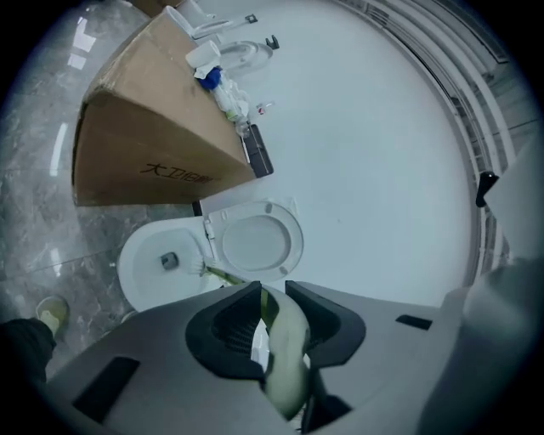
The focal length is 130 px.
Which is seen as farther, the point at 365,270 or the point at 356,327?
the point at 365,270

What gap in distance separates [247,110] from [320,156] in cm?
46.7

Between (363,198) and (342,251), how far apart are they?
35.4 cm

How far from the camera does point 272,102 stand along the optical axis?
636 mm

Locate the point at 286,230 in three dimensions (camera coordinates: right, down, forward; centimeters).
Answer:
(6.0, 4.7, 51.6)

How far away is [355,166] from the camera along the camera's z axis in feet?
2.146

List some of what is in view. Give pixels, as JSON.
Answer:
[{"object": "bowl", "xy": [144, 274]}, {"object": "green handle", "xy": [285, 358]}]

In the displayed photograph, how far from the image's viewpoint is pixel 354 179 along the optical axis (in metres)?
0.667

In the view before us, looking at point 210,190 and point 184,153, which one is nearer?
point 184,153

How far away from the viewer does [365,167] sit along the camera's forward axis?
0.643 m

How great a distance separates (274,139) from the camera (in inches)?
27.83

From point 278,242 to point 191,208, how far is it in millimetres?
807

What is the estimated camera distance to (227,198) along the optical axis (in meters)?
0.835

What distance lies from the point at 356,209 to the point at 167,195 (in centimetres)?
110.0

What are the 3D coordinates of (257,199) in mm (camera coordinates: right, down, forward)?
(-88, -125, 797)

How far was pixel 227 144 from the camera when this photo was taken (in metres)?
0.436

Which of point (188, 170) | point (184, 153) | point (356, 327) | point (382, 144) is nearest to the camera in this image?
point (356, 327)

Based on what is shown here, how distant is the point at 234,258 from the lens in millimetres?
555
